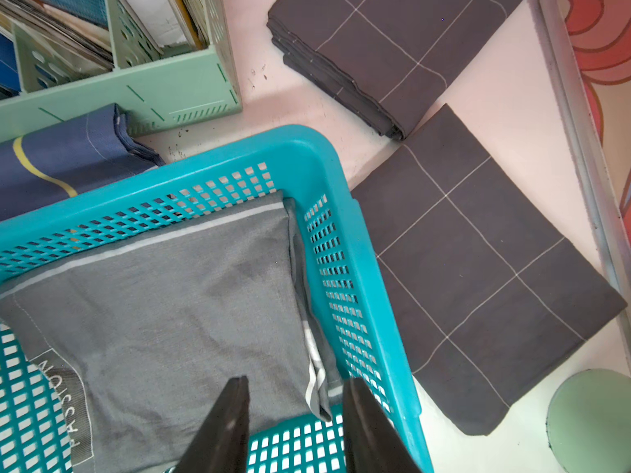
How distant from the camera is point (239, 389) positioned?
8.5cm

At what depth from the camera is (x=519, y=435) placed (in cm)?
28.6

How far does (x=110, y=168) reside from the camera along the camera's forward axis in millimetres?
274

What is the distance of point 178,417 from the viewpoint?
0.27 m

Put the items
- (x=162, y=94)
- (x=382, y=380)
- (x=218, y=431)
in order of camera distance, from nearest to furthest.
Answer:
1. (x=218, y=431)
2. (x=382, y=380)
3. (x=162, y=94)

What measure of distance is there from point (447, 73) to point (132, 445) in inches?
18.98

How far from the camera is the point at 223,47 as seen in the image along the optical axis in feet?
0.86

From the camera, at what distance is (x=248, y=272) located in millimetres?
268

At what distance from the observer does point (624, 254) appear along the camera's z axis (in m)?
0.31

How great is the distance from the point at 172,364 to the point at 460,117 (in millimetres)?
395

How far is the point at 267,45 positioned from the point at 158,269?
259 mm

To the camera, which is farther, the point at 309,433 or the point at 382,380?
the point at 309,433

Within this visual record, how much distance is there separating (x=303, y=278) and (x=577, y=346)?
0.899 feet

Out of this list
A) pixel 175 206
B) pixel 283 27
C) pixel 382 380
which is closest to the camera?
pixel 382 380

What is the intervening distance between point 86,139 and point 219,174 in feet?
0.50

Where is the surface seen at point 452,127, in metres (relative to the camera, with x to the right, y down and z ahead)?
(0.145, -0.108, 0.299)

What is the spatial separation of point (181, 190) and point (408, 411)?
8.18 inches

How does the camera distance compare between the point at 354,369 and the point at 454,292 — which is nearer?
the point at 354,369

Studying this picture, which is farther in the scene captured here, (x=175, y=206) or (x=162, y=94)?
(x=162, y=94)

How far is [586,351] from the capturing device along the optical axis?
11.51 inches

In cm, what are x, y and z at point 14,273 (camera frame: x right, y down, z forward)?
(-27.4, 3.2, 24.0)

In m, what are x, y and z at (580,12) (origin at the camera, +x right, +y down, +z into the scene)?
(0.302, -0.239, 0.327)

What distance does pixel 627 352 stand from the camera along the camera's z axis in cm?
29.3
